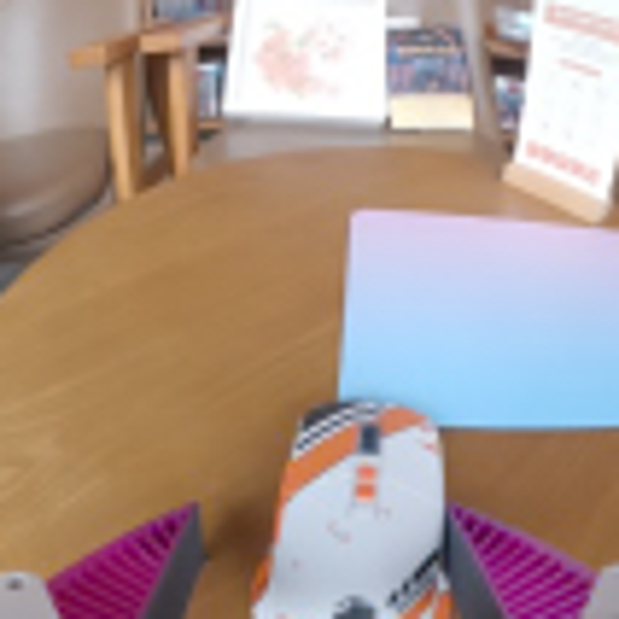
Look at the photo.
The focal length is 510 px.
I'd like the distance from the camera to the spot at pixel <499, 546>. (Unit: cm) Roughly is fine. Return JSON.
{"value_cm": 12}
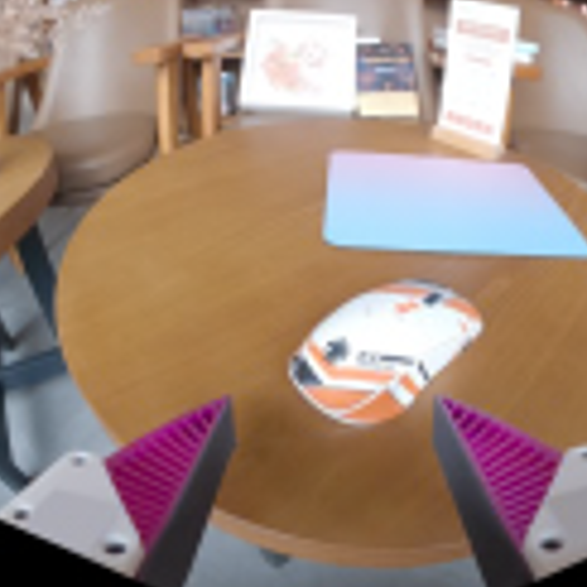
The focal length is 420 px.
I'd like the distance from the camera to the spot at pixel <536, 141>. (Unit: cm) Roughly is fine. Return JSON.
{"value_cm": 86}
